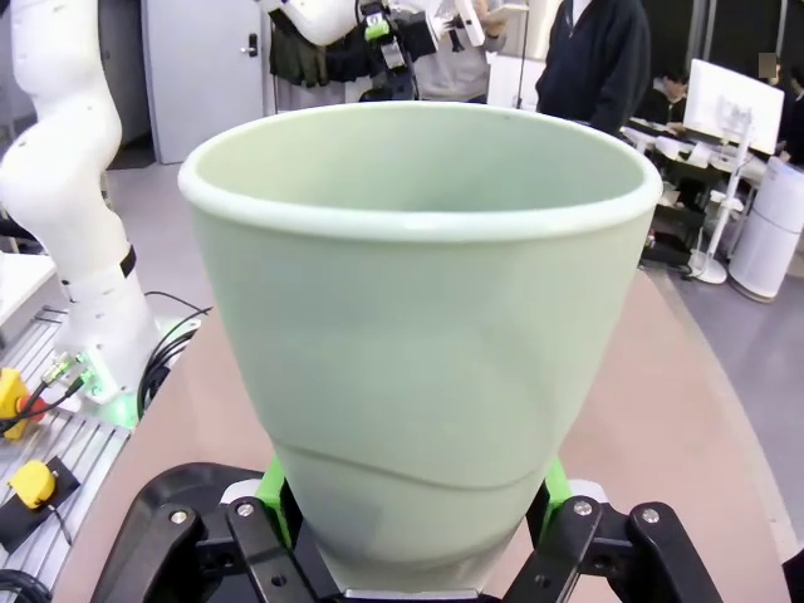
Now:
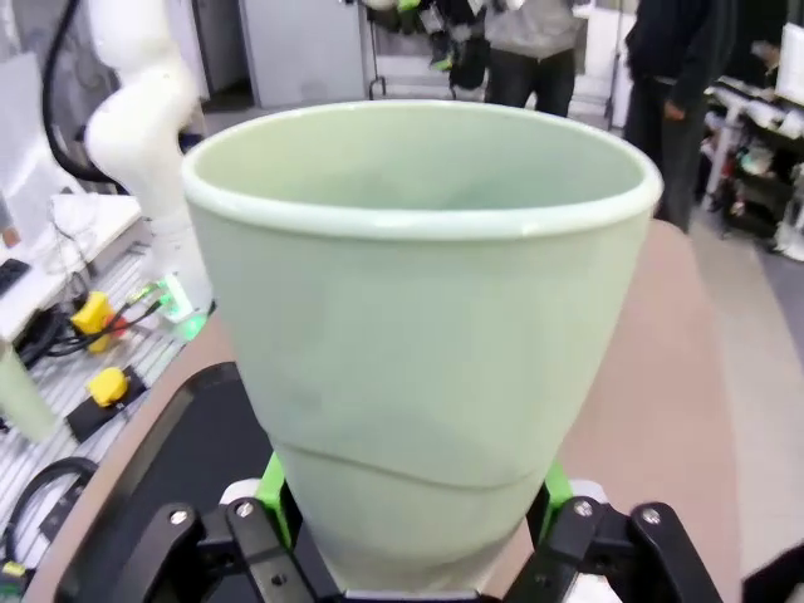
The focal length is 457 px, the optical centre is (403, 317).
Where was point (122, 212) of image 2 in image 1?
[31, 273]
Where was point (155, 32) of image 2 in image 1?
[80, 49]
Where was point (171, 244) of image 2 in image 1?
[91, 311]
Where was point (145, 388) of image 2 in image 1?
[77, 485]
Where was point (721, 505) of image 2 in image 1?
[752, 533]
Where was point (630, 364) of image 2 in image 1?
[635, 413]
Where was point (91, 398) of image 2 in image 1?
[15, 498]
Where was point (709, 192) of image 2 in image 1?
hidden
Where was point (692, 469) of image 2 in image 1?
[719, 505]
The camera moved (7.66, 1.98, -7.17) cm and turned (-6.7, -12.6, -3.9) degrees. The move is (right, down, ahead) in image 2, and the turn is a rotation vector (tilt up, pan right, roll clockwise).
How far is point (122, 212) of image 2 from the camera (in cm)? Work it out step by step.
In image 1: (31, 273)
Lens distortion: too large to triangulate
Depth ≈ 91.7 cm
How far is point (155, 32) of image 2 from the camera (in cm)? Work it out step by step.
In image 1: (80, 49)
Lens distortion: too large to triangulate
Depth ≈ 45.2 cm
